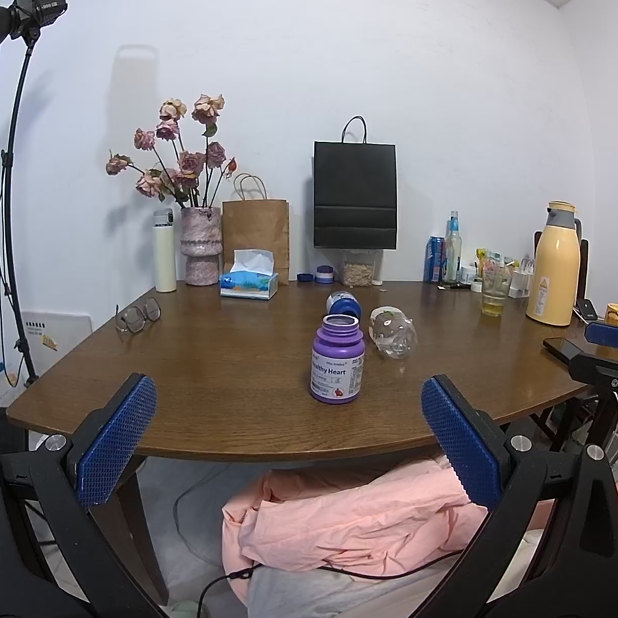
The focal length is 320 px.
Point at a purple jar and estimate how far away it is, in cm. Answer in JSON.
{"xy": [336, 370], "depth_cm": 34.5}
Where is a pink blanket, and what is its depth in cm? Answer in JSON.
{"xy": [296, 520], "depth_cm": 26.4}
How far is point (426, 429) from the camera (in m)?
0.30
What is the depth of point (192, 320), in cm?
63.6
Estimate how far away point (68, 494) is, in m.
0.04
